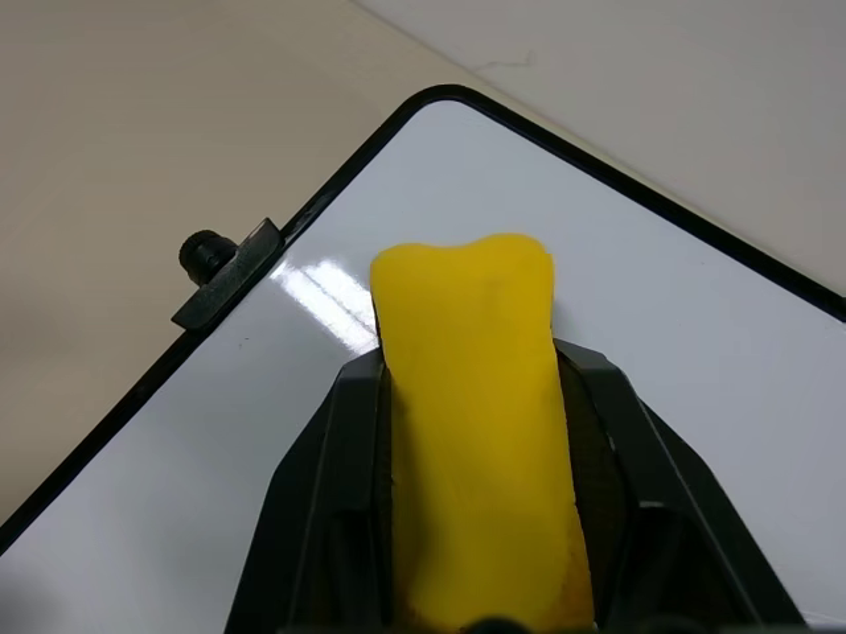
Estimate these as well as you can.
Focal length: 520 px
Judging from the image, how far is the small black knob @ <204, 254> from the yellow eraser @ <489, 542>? ~0.090 m
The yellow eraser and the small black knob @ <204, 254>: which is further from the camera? the small black knob
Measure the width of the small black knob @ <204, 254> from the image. ~0.012 m
